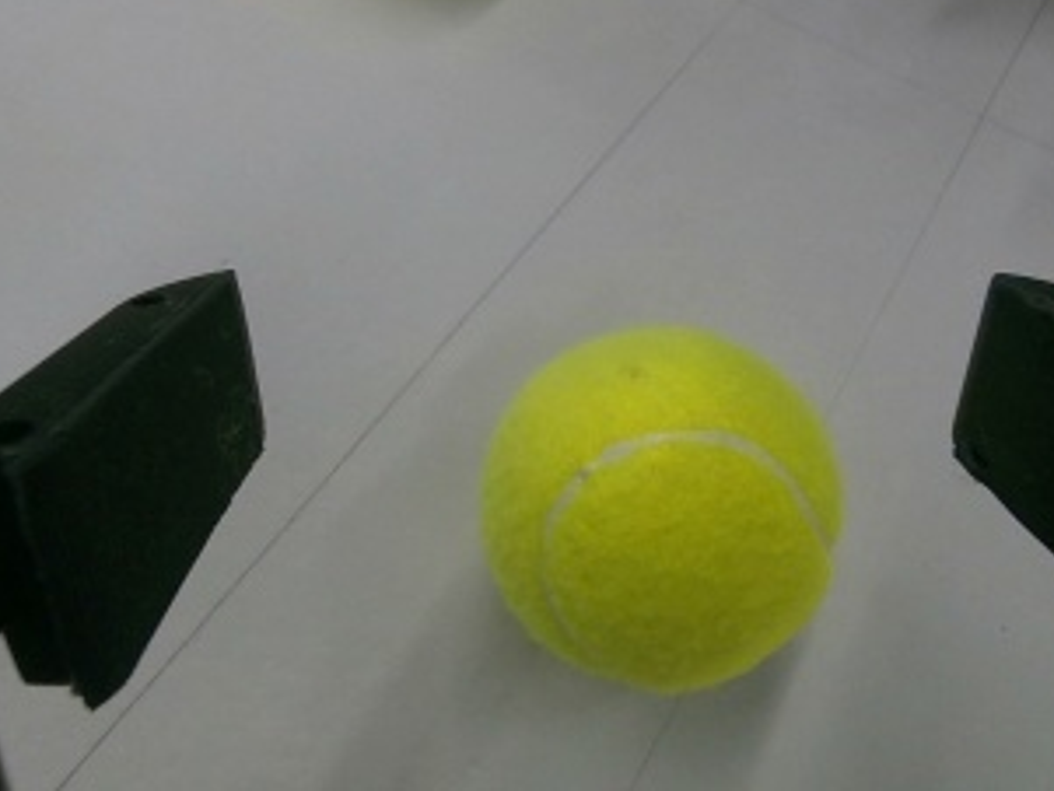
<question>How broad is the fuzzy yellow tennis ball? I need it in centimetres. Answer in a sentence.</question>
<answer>The width across the fuzzy yellow tennis ball works out to 6.2 cm.</answer>
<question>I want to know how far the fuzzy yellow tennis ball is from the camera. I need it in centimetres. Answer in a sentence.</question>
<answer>By my estimate, the fuzzy yellow tennis ball is 11.4 cm from the camera.</answer>
